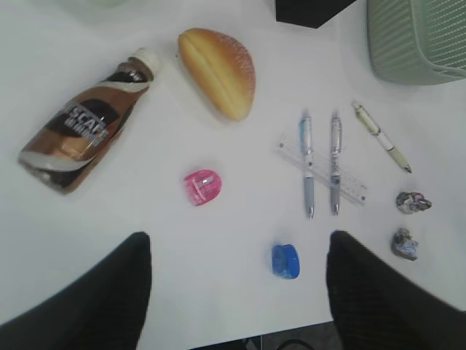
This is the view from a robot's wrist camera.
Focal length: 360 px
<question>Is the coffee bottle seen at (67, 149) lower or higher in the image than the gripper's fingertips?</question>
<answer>Higher.</answer>
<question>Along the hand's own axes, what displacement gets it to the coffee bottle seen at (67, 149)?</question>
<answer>Left 149 mm, then down 29 mm, then forward 197 mm.</answer>
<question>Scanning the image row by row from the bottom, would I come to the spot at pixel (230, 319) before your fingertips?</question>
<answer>Yes.</answer>
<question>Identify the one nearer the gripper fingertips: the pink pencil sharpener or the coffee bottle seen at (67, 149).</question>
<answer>The coffee bottle.</answer>
